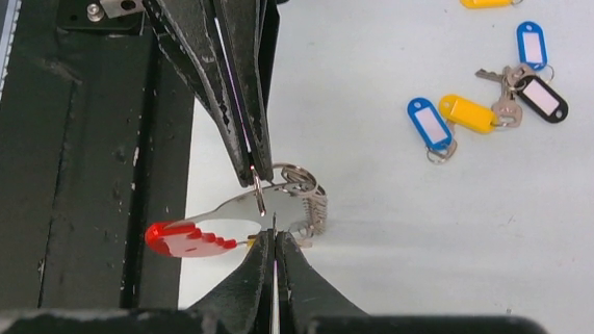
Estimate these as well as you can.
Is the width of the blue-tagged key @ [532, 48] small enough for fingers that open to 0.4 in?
No
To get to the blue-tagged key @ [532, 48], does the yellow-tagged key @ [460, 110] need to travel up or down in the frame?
Up
